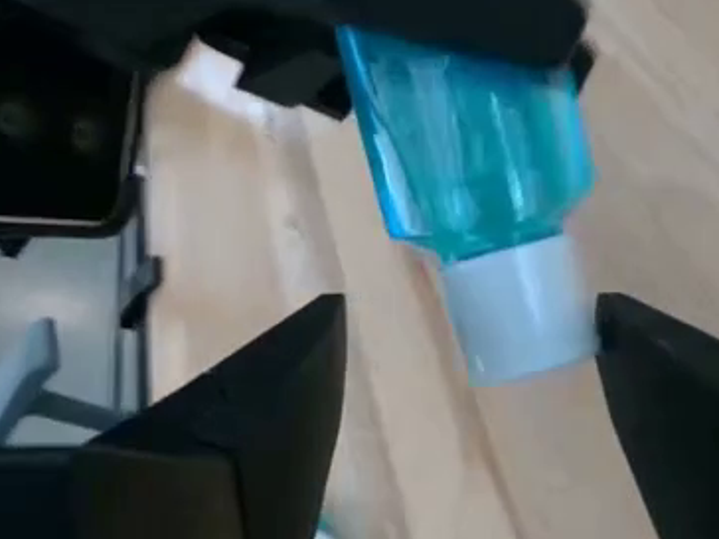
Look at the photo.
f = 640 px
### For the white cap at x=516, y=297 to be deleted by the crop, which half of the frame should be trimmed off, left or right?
right

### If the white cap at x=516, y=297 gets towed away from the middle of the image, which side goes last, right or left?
left

